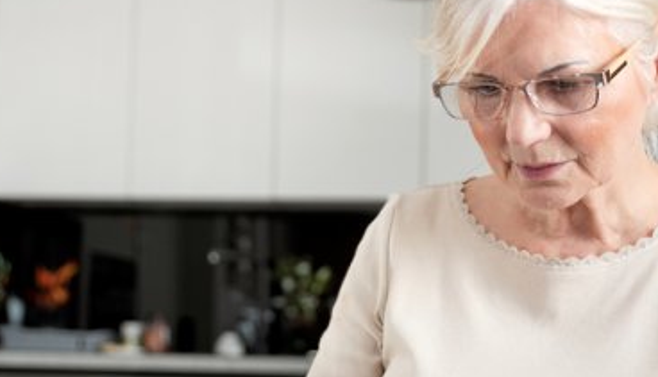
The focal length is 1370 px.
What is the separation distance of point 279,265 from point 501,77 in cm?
356

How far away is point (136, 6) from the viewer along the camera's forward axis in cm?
464

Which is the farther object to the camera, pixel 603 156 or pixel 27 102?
pixel 27 102

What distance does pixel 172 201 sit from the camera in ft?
15.2

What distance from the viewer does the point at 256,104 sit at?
14.9ft

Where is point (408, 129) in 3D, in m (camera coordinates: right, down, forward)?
(0.26, -0.19, 4.44)

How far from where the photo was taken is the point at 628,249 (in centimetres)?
141

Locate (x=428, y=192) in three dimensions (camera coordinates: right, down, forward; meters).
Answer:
(0.12, 0.00, 1.61)

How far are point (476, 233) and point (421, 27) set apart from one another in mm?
3030

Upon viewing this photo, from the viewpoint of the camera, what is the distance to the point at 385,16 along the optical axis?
4.51 m

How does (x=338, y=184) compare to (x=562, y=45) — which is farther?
(x=338, y=184)

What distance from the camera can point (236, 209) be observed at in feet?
15.9

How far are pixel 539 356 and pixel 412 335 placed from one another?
141mm

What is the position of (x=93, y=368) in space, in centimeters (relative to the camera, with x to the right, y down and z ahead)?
(-74, 57, 435)

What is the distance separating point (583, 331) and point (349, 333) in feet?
0.90

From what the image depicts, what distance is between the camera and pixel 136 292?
491 centimetres

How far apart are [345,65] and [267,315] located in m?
0.95

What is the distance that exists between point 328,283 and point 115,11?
117 centimetres

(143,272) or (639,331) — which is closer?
(639,331)

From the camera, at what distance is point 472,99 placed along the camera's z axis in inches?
52.8

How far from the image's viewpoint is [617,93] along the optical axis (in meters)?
1.31
